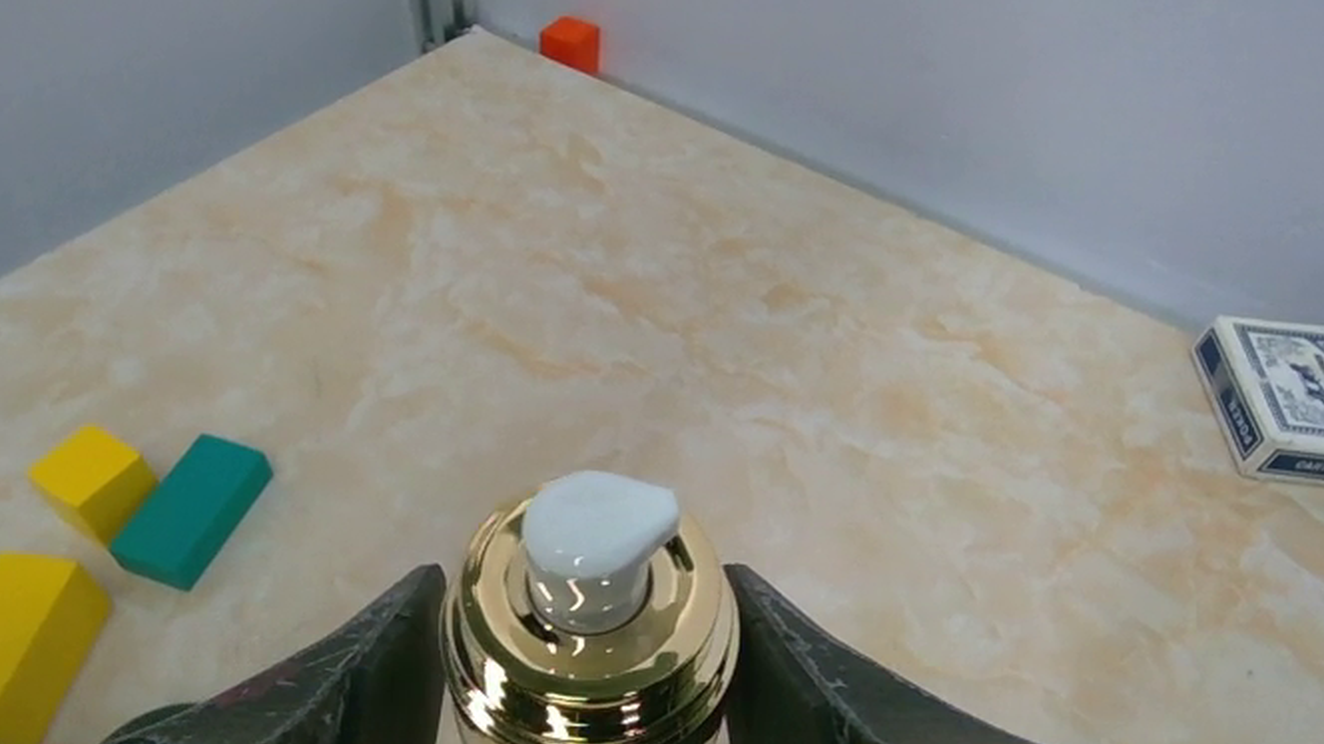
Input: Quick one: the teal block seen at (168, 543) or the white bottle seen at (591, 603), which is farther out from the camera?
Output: teal block
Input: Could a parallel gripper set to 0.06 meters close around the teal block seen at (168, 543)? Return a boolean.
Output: true
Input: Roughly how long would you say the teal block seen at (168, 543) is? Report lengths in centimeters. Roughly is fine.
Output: 5
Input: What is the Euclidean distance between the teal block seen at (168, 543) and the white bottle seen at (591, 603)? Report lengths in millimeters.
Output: 207
